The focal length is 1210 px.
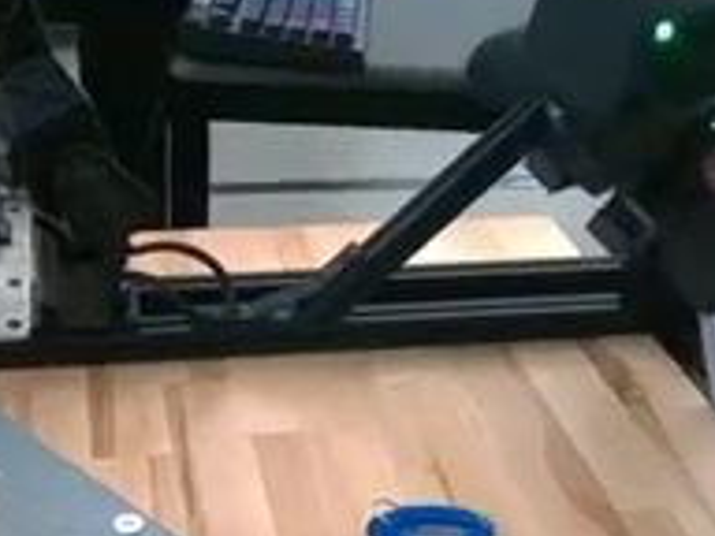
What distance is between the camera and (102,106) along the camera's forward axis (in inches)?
40.20

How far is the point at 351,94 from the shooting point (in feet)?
3.26

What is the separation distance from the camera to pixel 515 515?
0.60m

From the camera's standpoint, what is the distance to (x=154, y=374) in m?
0.69

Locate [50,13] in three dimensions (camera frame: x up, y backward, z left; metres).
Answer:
(0.204, -0.983, 0.250)

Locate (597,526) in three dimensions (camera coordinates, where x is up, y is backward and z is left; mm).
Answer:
(-127, -593, -116)

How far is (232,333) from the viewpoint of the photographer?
705 mm

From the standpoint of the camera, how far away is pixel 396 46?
103.6 cm

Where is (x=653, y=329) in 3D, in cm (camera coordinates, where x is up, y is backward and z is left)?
(-4.0, -75.7, -17.7)

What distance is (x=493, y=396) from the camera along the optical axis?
0.69 m

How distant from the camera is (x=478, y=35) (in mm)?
1083

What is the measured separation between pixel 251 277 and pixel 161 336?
8.5 centimetres

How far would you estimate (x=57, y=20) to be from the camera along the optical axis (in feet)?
3.23

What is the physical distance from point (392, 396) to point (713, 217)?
219 mm
